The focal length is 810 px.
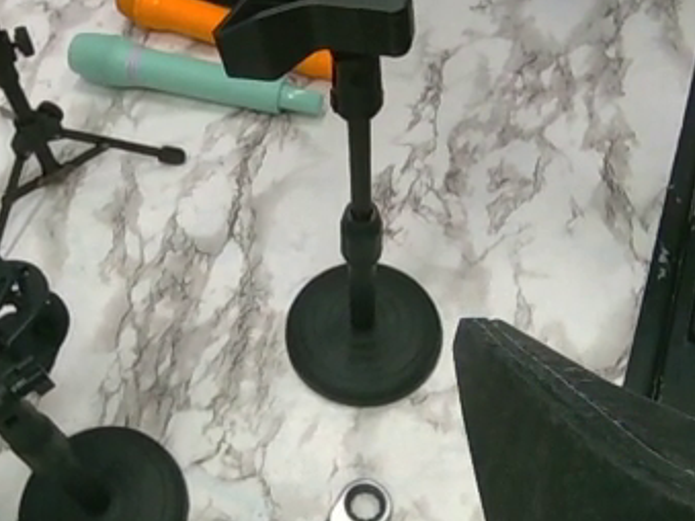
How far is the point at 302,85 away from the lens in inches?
28.07

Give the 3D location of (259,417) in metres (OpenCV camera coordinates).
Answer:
(-0.061, 0.107, 0.550)

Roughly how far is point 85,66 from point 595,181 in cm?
44.8

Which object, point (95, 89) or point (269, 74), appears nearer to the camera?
point (269, 74)

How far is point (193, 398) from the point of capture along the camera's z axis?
0.558 meters

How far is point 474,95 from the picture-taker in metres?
0.709

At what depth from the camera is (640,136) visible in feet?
2.234

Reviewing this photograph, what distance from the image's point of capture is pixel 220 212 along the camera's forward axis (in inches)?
25.38

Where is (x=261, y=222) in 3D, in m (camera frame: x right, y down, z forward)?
(-0.070, -0.030, 0.639)

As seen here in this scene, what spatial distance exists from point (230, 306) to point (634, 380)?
288 mm

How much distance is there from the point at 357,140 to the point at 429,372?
0.725ft

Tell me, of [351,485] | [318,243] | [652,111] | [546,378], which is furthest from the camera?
[652,111]

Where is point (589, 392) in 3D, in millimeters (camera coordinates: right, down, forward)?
(31, 17, 107)

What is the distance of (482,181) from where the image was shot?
0.658 meters

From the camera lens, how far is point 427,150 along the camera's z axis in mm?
676

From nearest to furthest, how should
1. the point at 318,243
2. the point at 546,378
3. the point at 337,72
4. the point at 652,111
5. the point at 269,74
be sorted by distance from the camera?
the point at 546,378
the point at 269,74
the point at 337,72
the point at 318,243
the point at 652,111

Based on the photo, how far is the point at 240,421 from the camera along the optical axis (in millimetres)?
548

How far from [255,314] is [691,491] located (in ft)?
1.731

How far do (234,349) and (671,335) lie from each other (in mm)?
306

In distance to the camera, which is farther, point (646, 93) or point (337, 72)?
point (646, 93)

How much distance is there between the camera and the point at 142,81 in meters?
0.697

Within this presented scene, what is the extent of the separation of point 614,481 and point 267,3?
26.7 cm

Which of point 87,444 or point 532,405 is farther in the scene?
point 87,444
